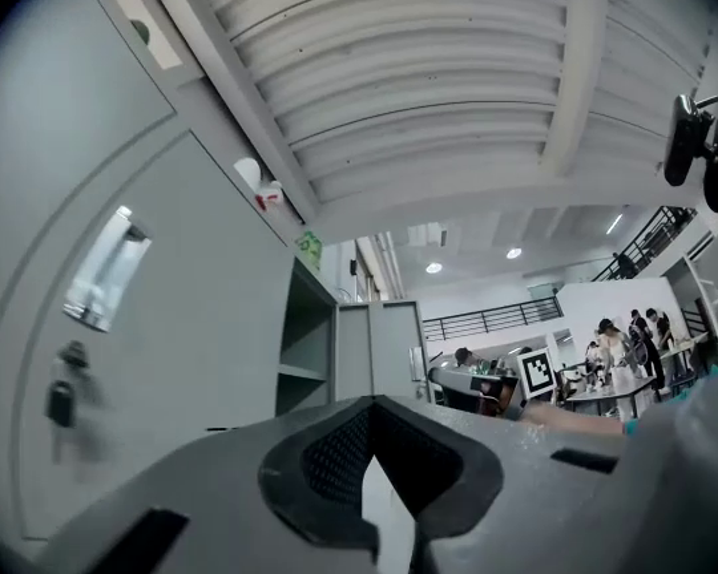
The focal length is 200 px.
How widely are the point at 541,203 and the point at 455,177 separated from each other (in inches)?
28.80

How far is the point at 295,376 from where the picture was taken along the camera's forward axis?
0.435 metres

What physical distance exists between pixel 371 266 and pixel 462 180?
166.60 inches

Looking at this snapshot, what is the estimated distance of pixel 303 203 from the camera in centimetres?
132.5

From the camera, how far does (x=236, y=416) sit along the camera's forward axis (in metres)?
0.197

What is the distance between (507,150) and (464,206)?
55.6 cm

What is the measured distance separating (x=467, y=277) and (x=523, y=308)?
215.3cm

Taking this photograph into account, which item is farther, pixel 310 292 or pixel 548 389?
pixel 310 292

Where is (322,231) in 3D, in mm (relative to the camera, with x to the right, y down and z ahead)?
(-271, -410, 1463)

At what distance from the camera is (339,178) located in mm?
1367

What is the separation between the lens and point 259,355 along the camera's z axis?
268 mm

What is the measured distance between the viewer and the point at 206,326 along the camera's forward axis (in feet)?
0.644

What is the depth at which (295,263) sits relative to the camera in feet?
1.447

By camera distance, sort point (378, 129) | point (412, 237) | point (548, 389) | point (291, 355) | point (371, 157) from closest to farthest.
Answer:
1. point (548, 389)
2. point (291, 355)
3. point (378, 129)
4. point (371, 157)
5. point (412, 237)

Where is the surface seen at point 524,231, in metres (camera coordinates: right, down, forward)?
(4.282, -1.508, 4.247)

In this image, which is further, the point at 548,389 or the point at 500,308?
the point at 500,308

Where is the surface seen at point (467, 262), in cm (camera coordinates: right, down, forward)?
(317.6, -75.6, 545.2)

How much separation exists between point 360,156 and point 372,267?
429.3 cm

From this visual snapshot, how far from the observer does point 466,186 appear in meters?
1.190

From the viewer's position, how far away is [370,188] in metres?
1.430

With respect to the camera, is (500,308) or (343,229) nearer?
(343,229)

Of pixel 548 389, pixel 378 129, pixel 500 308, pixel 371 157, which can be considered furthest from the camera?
pixel 500 308

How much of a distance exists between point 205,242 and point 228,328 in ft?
0.361
